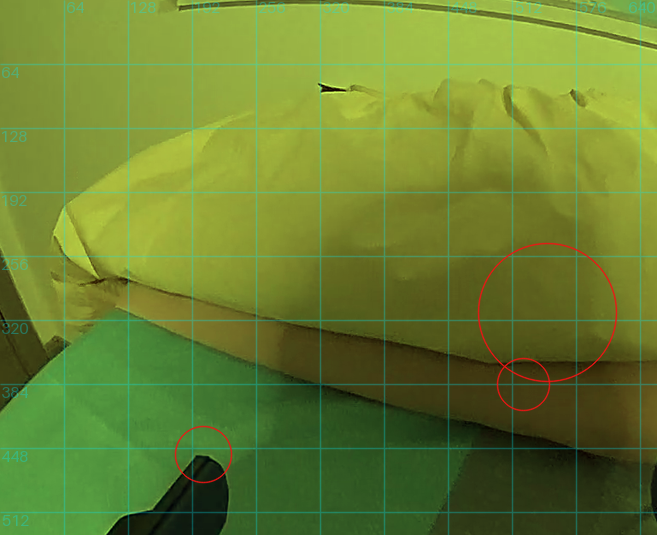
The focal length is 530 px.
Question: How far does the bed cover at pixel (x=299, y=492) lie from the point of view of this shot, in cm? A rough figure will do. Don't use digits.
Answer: twenty-one centimetres

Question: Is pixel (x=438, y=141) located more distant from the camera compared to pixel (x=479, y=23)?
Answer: no

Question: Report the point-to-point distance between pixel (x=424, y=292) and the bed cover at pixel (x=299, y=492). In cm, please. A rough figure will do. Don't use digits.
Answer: ten centimetres

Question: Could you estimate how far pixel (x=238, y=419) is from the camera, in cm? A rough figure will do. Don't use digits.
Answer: twenty-four centimetres

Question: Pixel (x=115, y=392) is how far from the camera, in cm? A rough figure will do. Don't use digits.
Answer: twenty-six centimetres

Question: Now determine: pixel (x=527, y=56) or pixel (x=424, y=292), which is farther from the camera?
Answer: pixel (x=527, y=56)

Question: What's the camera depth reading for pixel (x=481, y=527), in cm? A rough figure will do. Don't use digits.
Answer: eighteen centimetres

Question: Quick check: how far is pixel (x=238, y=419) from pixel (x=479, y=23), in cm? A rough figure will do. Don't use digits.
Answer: thirty-six centimetres

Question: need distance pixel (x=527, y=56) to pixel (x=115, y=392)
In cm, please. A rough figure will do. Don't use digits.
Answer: thirty-nine centimetres

